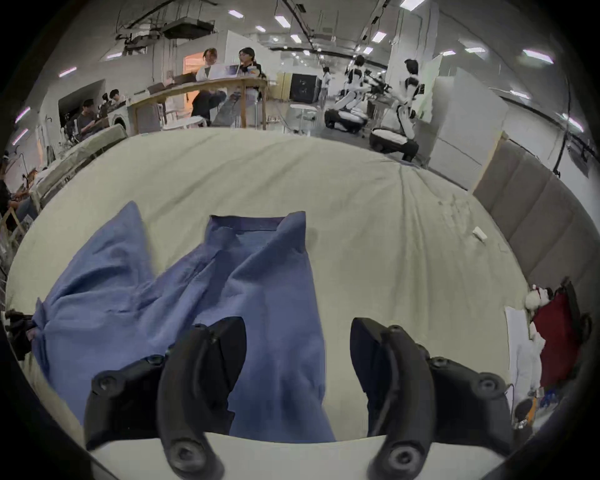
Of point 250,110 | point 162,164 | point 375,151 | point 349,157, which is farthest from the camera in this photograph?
point 375,151

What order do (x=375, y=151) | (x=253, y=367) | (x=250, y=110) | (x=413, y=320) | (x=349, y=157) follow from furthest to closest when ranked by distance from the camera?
(x=375, y=151)
(x=250, y=110)
(x=349, y=157)
(x=413, y=320)
(x=253, y=367)

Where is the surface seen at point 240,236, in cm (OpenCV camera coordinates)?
(-7.4, -0.5, 21.1)

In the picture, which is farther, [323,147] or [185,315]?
[323,147]

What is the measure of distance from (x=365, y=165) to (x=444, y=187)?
0.36m

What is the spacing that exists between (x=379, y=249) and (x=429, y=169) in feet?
9.24

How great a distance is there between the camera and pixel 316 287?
190 millimetres

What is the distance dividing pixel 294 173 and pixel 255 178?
85mm

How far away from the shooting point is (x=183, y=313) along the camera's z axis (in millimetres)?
137

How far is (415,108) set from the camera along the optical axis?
173.5 cm

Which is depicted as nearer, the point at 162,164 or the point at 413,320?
the point at 413,320

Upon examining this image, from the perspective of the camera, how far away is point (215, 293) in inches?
6.45

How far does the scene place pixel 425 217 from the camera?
322 millimetres

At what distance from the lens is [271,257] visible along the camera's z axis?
0.633ft

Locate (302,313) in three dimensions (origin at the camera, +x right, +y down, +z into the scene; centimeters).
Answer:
(0.2, 7.2, 16.5)

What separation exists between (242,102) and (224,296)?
1592 mm

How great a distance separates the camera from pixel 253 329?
146mm

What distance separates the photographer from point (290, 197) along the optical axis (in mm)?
296

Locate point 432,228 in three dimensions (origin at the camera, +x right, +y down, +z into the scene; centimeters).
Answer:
(27.1, -2.5, 30.0)

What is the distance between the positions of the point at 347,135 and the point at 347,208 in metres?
2.95

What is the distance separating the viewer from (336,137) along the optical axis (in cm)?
236.9

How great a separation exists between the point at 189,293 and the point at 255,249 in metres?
0.09

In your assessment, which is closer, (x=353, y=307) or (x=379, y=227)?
(x=353, y=307)
